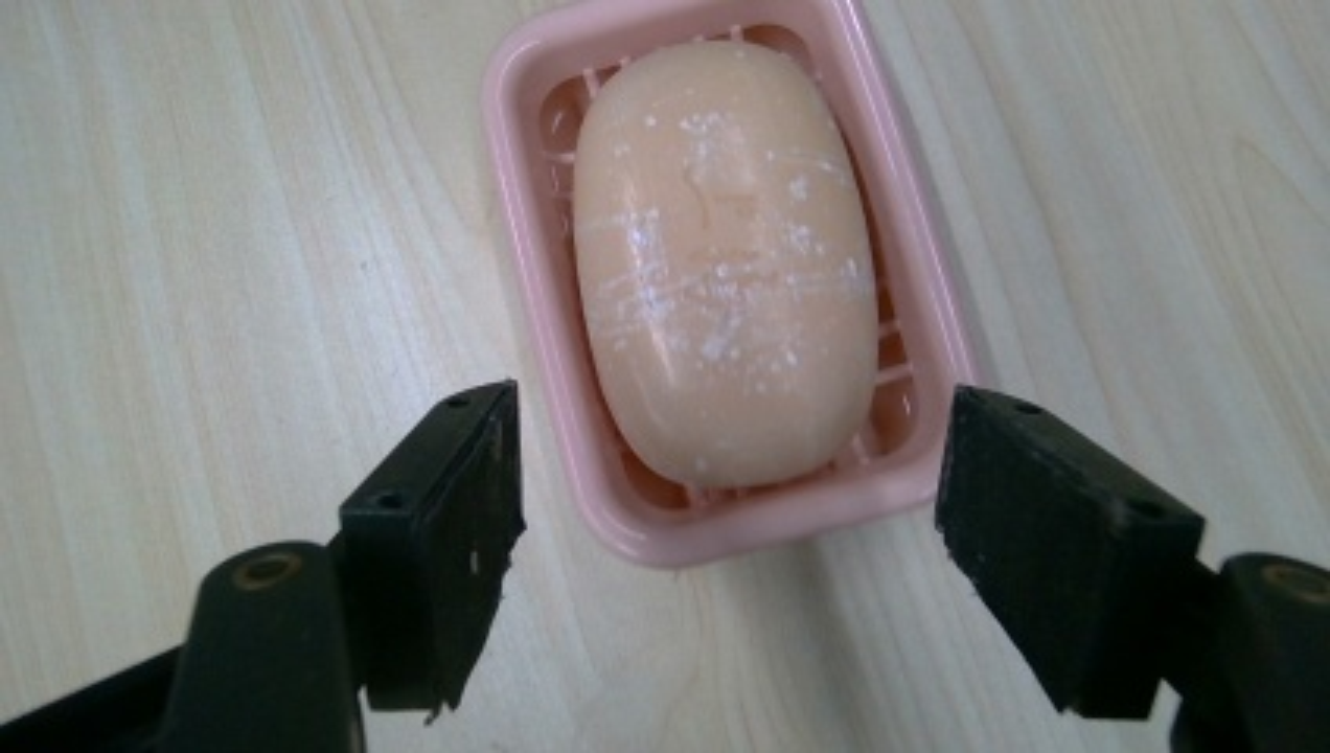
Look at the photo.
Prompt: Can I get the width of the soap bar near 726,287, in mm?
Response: Around 56mm, I'd say.

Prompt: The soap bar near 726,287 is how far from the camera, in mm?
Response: That's 125mm.

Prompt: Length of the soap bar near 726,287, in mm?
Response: It's about 88mm long.

